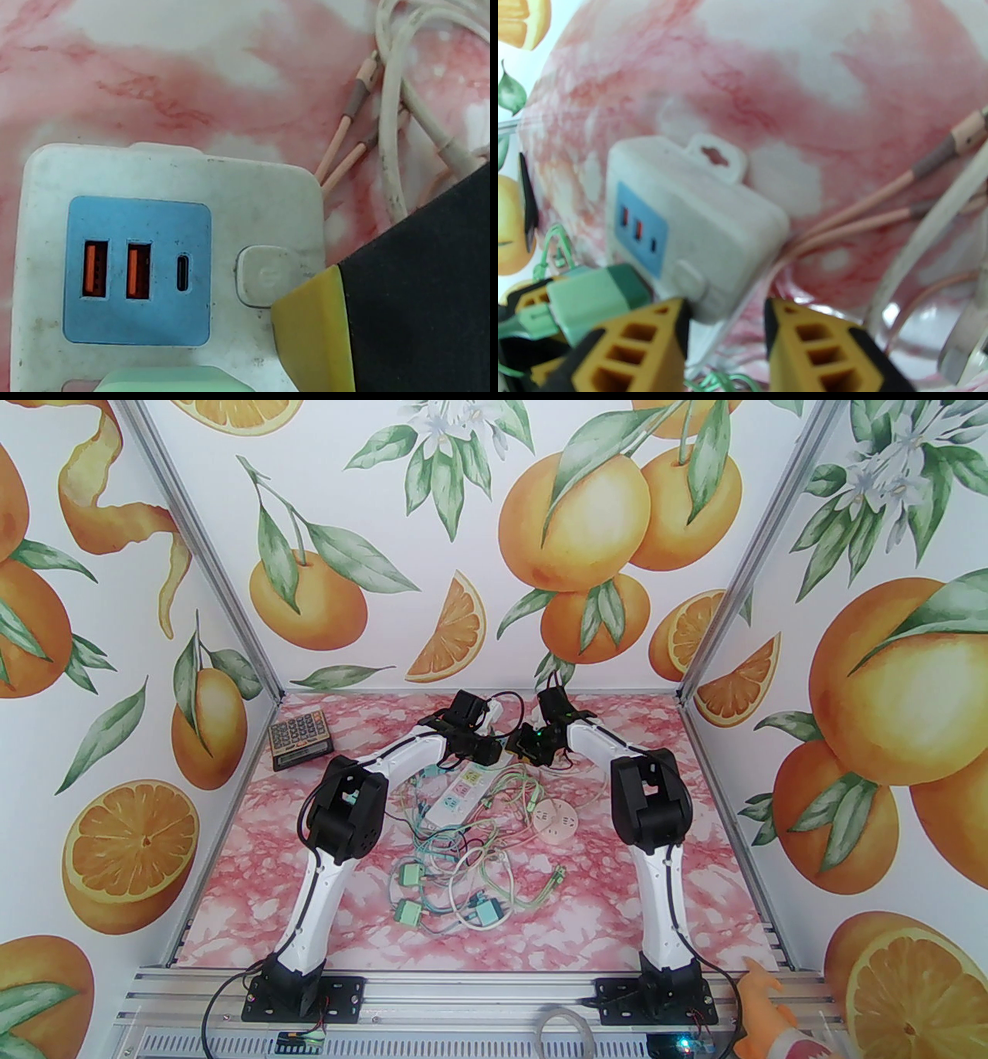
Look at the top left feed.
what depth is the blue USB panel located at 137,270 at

10.5 centimetres.

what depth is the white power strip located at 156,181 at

11.2 centimetres.

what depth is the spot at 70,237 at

10.1 centimetres.

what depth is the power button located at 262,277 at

11.4 centimetres.

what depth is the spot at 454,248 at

6.6 centimetres.

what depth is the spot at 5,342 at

11.5 centimetres.

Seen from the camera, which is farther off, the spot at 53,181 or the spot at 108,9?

The spot at 108,9.

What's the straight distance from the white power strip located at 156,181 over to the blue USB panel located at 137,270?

2.2 centimetres.

